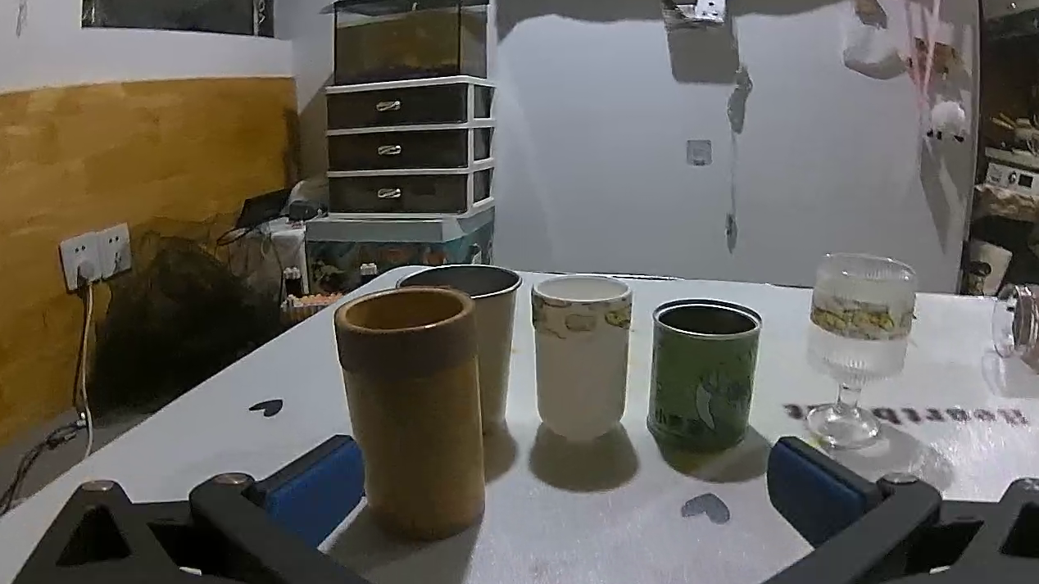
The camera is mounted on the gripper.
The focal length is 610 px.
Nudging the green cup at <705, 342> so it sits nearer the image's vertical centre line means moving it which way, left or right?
left
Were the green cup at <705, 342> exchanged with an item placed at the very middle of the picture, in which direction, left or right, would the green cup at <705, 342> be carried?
left
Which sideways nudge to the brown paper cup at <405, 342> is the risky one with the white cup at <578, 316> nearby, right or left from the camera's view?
right
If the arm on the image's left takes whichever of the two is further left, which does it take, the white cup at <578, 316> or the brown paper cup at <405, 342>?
the brown paper cup
